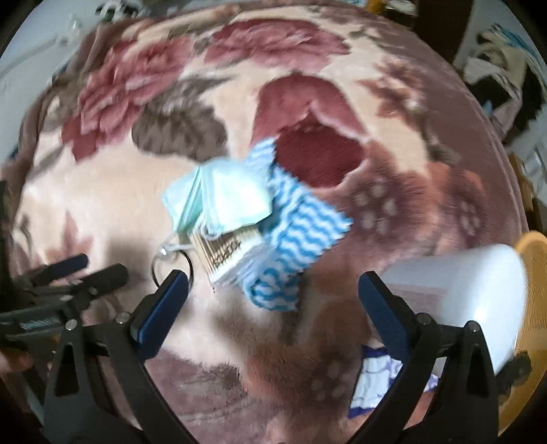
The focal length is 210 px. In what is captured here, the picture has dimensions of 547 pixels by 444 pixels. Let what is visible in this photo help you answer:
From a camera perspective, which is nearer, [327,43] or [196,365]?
[196,365]

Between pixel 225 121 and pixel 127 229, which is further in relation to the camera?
pixel 225 121

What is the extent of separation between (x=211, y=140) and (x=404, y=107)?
33.7 centimetres

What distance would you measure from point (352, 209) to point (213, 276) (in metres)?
0.158

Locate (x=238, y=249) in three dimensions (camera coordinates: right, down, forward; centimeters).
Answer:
(-2.7, 2.7, 17.7)

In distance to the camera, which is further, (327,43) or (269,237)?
(327,43)

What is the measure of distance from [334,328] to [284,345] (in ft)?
0.171

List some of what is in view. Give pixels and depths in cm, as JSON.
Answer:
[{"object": "plush floral blanket", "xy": [102, 205], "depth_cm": 25.8}, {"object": "blue wavy-striped cloth", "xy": [301, 225], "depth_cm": 20.7}, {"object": "pale green face mask", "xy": [225, 194], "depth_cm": 18.0}]

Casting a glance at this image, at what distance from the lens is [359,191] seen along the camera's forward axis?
8.80 inches

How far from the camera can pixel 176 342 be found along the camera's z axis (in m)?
0.191

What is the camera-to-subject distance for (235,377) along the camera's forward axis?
6.61 inches

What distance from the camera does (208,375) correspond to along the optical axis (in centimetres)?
17.1

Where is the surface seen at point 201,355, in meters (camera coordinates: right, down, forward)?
(-0.074, 0.149, 0.182)

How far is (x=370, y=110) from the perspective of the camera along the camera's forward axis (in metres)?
0.281

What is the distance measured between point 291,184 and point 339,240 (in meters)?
0.076

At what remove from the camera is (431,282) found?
108mm

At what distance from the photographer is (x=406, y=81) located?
1.014ft

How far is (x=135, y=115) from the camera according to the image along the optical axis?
36.4cm
